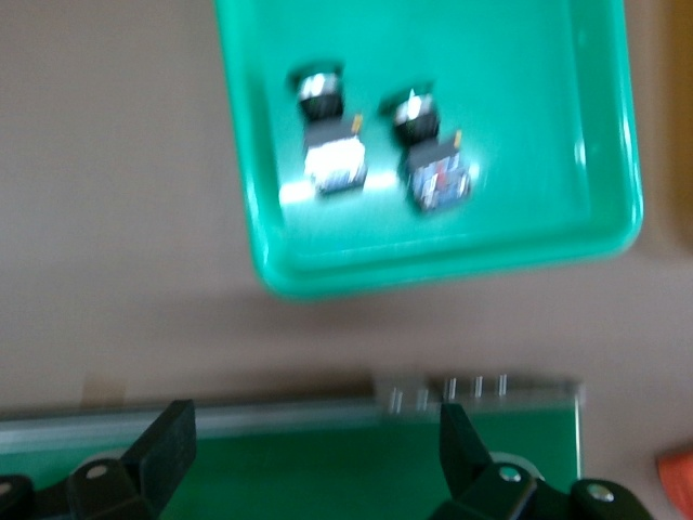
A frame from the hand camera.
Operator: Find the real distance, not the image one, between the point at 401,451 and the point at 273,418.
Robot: 7.1 centimeters
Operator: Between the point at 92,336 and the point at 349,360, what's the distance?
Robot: 18.1 centimeters
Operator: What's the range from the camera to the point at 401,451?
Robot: 22.5 centimeters
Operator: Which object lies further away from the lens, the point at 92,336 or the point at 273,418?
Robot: the point at 92,336
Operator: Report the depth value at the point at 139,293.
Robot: 29.1 centimeters
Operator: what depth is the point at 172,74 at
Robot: 28.4 centimeters
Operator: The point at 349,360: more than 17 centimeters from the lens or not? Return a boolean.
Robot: true
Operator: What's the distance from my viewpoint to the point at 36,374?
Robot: 29.3 centimeters
